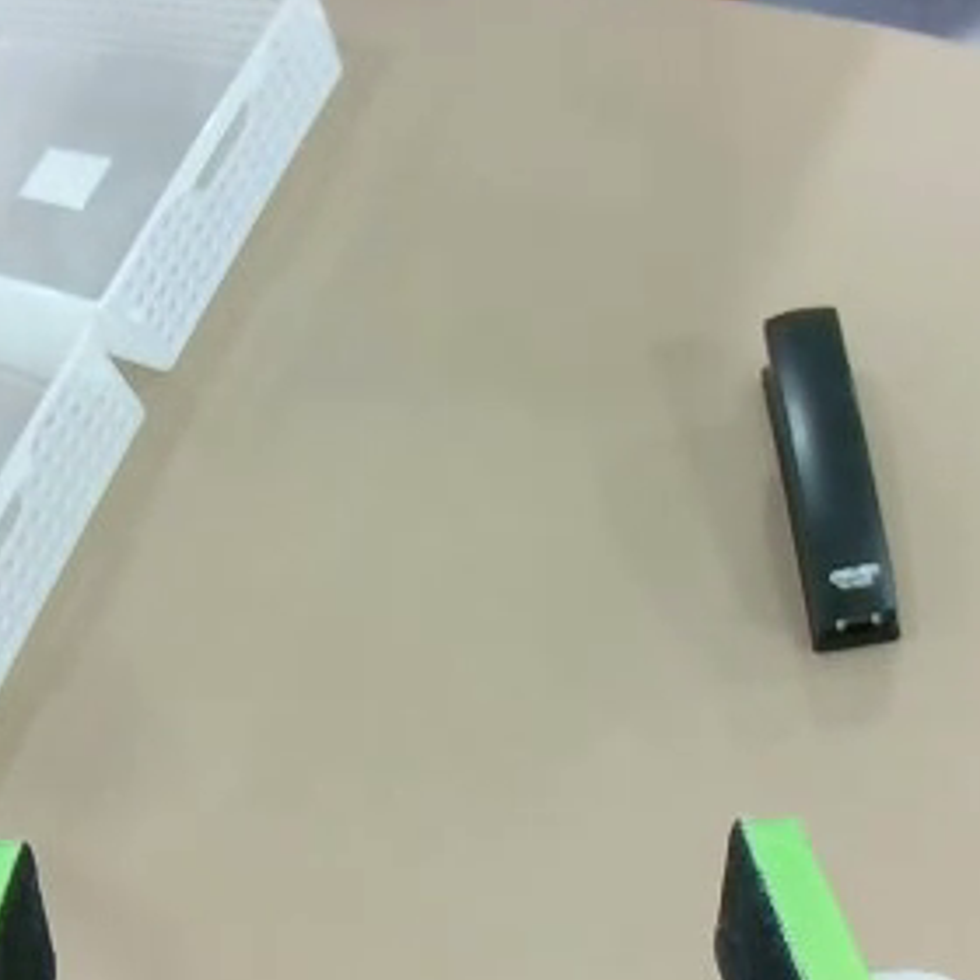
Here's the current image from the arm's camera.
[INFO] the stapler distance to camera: 42.0cm
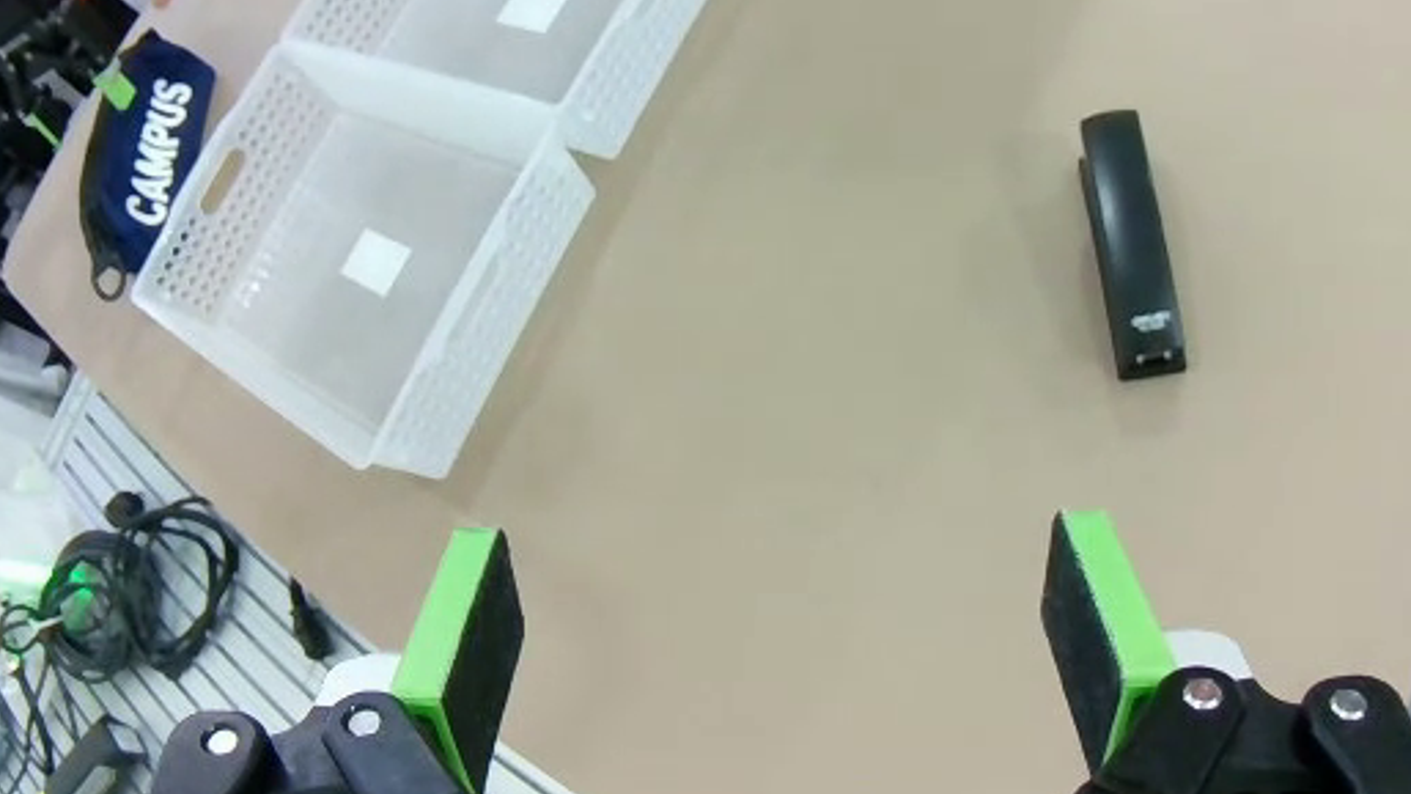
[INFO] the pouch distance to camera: 72.0cm
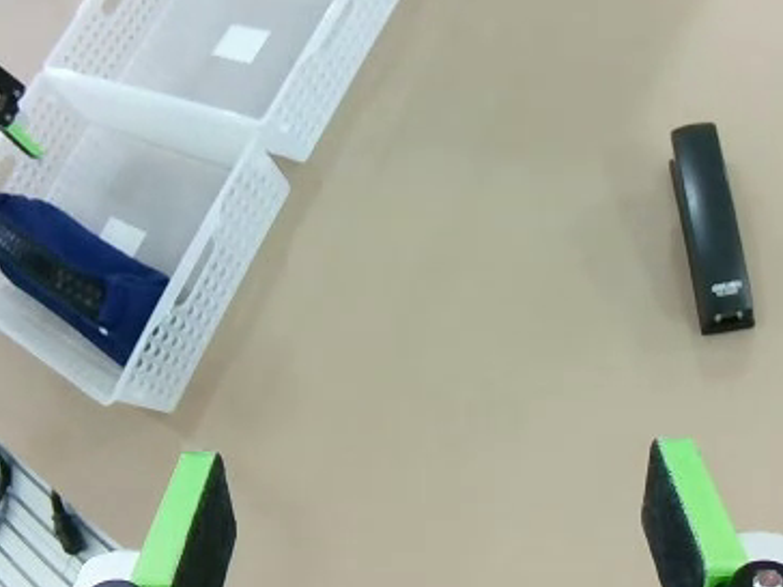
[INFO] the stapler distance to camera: 41.9cm
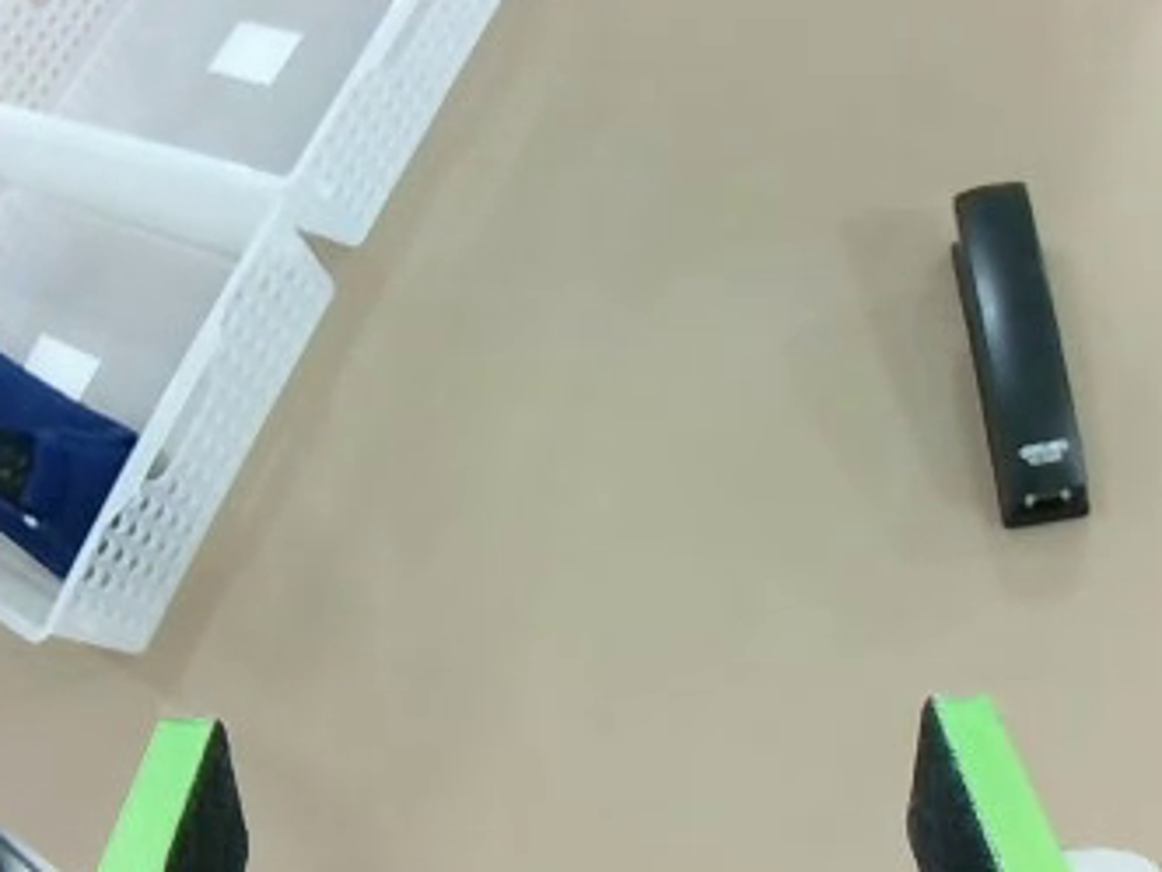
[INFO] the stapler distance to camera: 42.1cm
